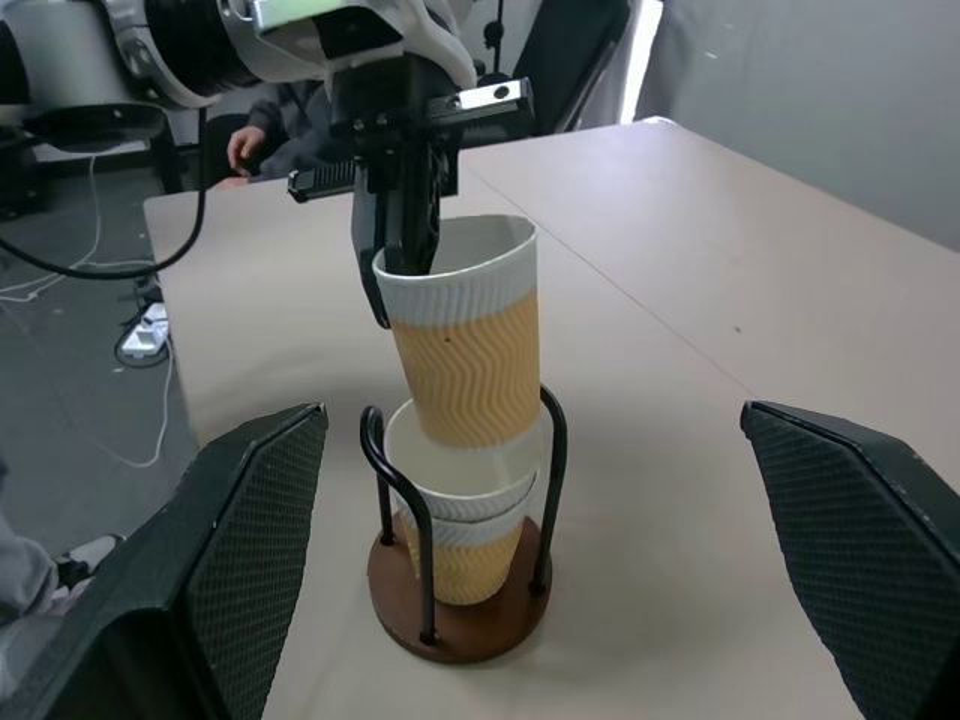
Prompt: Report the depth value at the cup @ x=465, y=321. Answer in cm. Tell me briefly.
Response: The estimated depth of the cup @ x=465, y=321 from the camera is 20.6 cm.

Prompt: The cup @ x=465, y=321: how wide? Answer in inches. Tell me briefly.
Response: The cup @ x=465, y=321 is roughly 2.1 in across.

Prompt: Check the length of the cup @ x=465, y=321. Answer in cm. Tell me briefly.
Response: The length of the cup @ x=465, y=321 is about 9.4 cm.

